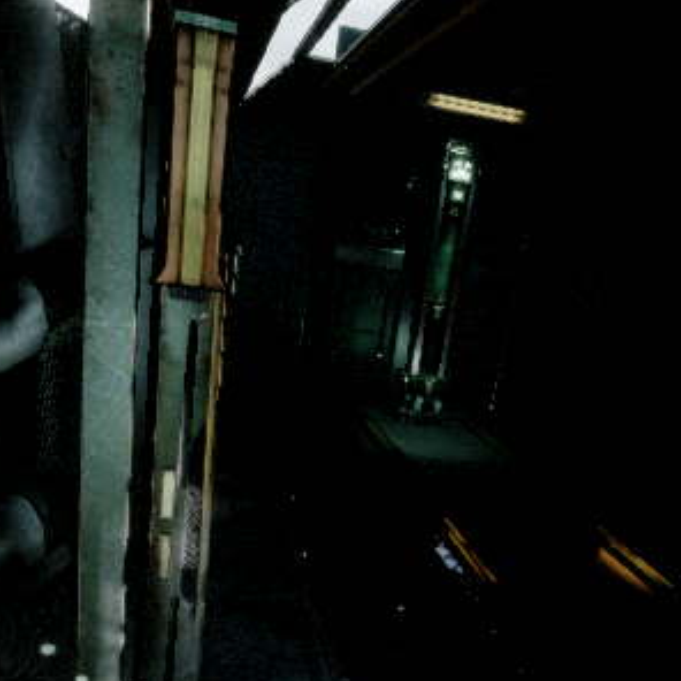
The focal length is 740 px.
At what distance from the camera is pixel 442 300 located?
1117 cm

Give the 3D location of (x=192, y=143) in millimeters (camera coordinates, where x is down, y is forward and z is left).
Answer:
(-454, 1923, 356)

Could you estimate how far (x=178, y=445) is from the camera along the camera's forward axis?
218 cm

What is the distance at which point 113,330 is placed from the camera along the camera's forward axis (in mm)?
2168

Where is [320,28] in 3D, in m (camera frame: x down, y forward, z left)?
(-2.29, 6.15, 0.13)

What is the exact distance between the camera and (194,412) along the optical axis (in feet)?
7.07

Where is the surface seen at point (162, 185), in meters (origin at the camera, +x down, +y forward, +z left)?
(-0.50, 2.70, 0.61)

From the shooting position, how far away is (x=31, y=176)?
7.31 feet

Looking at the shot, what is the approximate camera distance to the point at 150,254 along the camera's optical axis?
240 cm

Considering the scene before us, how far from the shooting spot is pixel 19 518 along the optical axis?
239 centimetres

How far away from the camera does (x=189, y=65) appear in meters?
1.87

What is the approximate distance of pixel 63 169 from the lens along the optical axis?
239 centimetres
